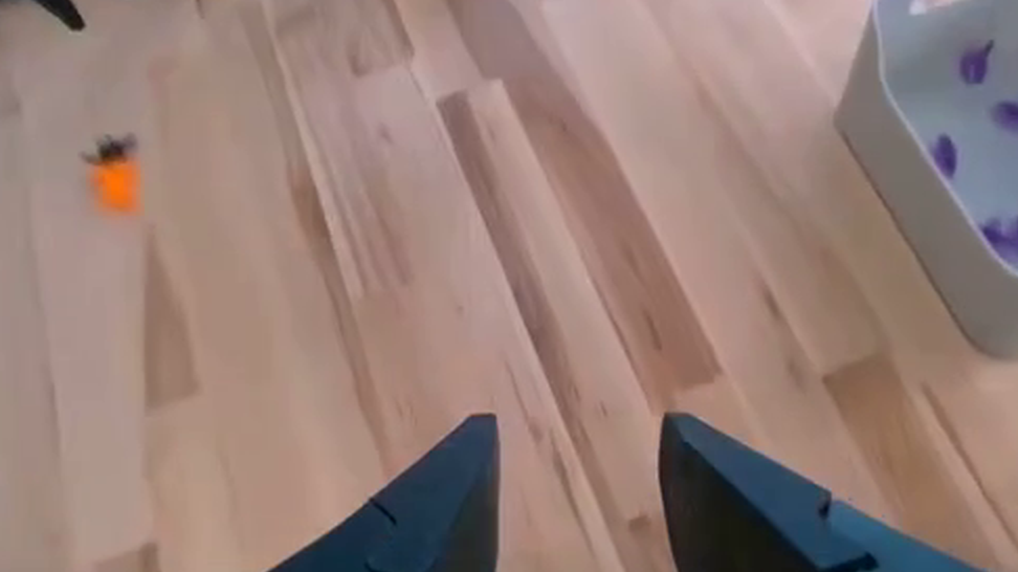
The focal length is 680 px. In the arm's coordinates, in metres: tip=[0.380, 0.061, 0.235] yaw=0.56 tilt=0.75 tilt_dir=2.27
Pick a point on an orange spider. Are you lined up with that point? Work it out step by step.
Orange spider: at (116, 170)
Spot straight below the gripper: (608, 547)
Error right in the picture ≈ -0.303 m
Error up in the picture ≈ 0.227 m
Picture right, in the arm's axes = (cos(yaw), sin(yaw)) = (cos(0.56), sin(0.56)) = (0.847, 0.531)
Picture up, in the arm's axes = (-sin(yaw), cos(yaw)) = (-0.531, 0.847)
Move = error right × picture right + error up × picture up = -0.303 × (0.847, 0.531) + 0.227 × (-0.531, 0.847) = (-0.377, 0.031) m
New position = tip + move = (0.380, 0.061) + (-0.377, 0.031) = (0.003, 0.092) m
Length of the move = √((-0.377)² + 0.031²) = 0.378 m
Lined up (within 0.02 m)? 0.378 ≥ 0.02, so no
